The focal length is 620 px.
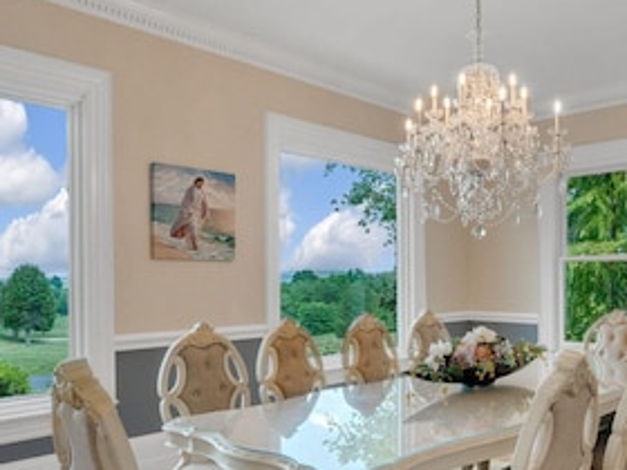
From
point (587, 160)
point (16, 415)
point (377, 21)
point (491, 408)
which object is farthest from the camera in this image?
point (587, 160)

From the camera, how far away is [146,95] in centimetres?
384

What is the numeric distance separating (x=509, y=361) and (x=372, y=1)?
2.16 metres

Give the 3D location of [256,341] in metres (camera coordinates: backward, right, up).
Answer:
(-4.26, -0.37, -0.73)

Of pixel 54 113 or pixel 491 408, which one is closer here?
pixel 491 408

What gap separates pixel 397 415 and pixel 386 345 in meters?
1.14

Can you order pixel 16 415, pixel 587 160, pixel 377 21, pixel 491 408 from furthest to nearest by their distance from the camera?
pixel 587 160, pixel 377 21, pixel 16 415, pixel 491 408

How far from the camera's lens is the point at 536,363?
3528mm

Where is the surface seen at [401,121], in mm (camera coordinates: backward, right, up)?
(-5477, 799, 978)

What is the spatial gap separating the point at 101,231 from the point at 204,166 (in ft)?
2.61

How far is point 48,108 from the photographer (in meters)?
3.58

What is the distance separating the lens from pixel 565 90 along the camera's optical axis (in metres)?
5.06

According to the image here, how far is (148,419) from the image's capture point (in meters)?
3.74

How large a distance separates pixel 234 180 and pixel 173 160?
44 centimetres

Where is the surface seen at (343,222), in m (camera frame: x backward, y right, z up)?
(-5.12, 0.27, 0.09)

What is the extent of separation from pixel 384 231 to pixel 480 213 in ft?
7.03

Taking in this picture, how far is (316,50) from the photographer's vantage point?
14.4ft

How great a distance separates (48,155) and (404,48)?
2329 millimetres

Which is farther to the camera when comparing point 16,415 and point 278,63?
point 278,63

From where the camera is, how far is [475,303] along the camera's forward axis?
19.4ft

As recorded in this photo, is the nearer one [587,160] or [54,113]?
[54,113]

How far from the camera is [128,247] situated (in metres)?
3.70

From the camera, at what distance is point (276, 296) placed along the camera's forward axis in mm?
4378
